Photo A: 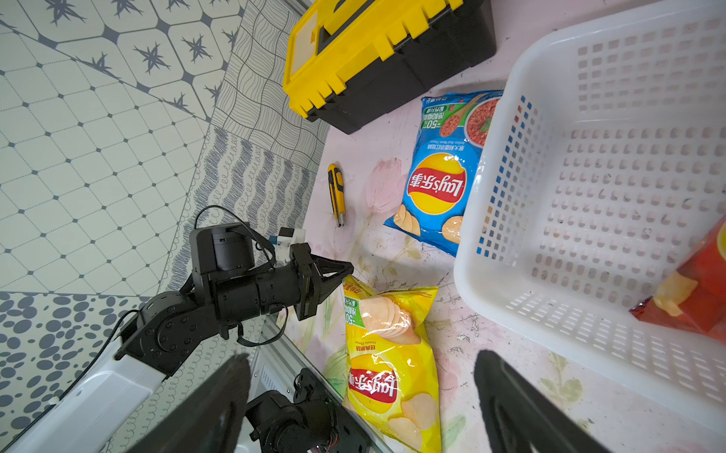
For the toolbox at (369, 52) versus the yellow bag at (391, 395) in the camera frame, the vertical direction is up.
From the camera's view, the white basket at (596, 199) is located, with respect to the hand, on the right.
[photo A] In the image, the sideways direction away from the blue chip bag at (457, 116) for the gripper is left.
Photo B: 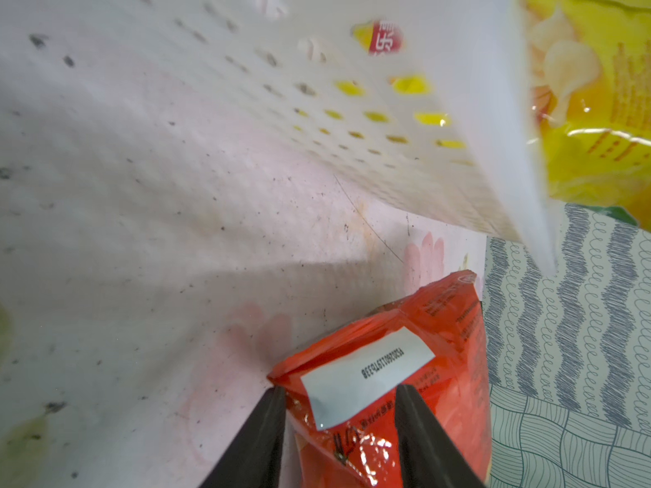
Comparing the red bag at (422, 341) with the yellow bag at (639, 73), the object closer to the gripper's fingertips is the red bag.
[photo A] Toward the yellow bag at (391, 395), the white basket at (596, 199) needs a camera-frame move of 21.5 centimetres left, 23.7 centimetres down and 5.8 centimetres forward.
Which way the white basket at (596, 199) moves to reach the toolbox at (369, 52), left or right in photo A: left.
